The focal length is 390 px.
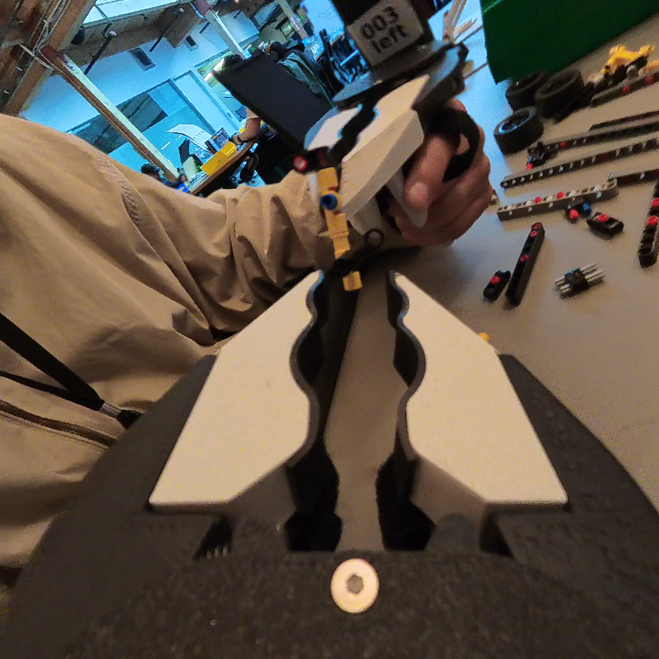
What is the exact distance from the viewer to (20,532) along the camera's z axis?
32.5cm

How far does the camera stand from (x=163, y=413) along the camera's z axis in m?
0.08

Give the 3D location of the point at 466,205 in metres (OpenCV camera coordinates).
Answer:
(0.089, -0.080, 0.239)

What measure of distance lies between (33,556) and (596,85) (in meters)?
0.47

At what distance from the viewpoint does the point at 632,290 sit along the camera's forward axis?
0.632ft

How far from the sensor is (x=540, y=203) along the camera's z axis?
10.93 inches

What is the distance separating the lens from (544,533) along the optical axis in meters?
0.06

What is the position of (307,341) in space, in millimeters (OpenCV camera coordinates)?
(-5, 3, 102)

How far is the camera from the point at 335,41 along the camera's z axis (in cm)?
437.5

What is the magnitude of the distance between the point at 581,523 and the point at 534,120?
0.40m

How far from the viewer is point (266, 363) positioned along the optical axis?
9.4cm

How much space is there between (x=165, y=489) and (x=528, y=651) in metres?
0.06

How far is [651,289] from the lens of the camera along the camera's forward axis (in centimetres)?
18.6

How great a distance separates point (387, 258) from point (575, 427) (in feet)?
1.10

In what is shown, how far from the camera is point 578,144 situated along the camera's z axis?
0.31m

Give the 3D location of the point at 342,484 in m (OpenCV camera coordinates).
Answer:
(0.010, 0.093, 0.239)

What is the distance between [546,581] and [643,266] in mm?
216

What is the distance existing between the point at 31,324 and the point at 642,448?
436mm
